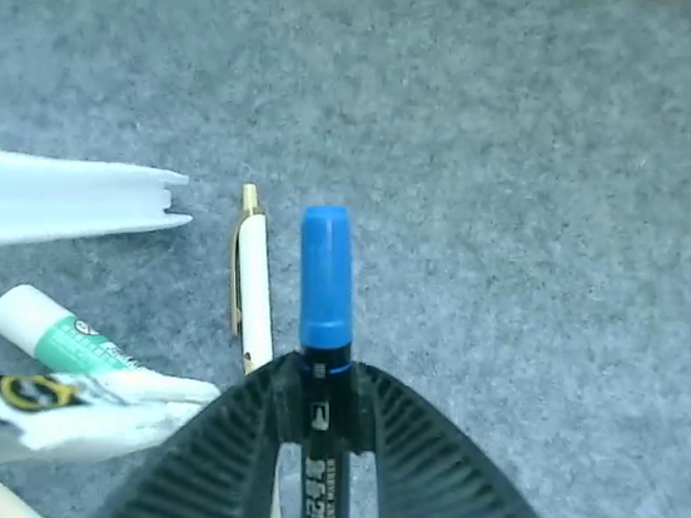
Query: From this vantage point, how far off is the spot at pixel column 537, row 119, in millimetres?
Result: 234 millimetres.
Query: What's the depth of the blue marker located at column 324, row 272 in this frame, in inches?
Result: Somewhere near 4.4 inches.
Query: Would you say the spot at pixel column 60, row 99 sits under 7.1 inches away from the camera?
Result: Nope.
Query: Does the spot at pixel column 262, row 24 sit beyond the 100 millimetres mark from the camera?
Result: Yep.
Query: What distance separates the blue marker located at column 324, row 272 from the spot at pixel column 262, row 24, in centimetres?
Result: Estimated: 17.5 centimetres.
